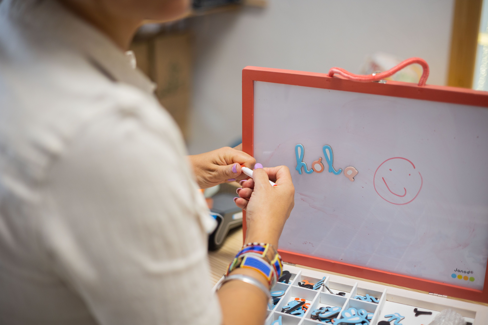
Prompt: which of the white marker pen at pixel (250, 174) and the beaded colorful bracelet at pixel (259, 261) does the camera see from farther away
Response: My answer is the white marker pen.

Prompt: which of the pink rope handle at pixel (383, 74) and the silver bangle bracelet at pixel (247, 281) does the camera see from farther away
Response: My answer is the pink rope handle.

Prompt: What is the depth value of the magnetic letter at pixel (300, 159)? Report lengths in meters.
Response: The magnetic letter at pixel (300, 159) sits about 0.938 meters away.

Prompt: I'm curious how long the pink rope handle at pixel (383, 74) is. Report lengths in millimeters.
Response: That's around 150 millimeters.

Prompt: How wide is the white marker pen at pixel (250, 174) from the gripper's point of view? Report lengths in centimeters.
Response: Around 1.3 centimeters, I'd say.

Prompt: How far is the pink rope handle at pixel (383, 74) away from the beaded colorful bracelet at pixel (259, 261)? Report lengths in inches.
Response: The distance is about 13.3 inches.

